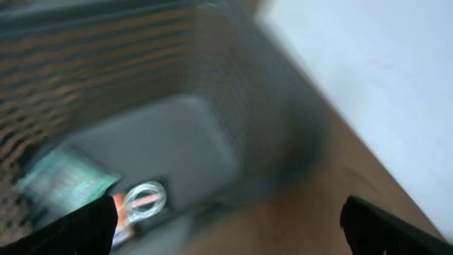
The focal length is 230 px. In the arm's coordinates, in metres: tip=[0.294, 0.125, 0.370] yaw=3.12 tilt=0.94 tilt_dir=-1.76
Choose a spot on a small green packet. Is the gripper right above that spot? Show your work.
Small green packet: at (65, 183)
Spot straight below the gripper: (182, 235)
Error right in the picture ≈ -0.201 m
Error up in the picture ≈ 0.075 m
Picture right, in the arm's axes = (cos(yaw), sin(yaw)) = (cos(3.12), sin(3.12)) = (-1.000, 0.022)
Picture up, in the arm's axes = (-sin(yaw), cos(yaw)) = (-0.022, -1.000)
Move = error right * picture right + error up * picture up = -0.201 * (-1.000, 0.022) + 0.075 * (-0.022, -1.000) = (0.199, -0.079) m
Goal = tip + move = (0.294, 0.125) + (0.199, -0.079) = (0.493, 0.046) m
Length of the move = sqrt(0.199^2 + (-0.079)^2) = 0.214 m
Lined up (within 0.02 m)? 0.214 >= 0.02, so no
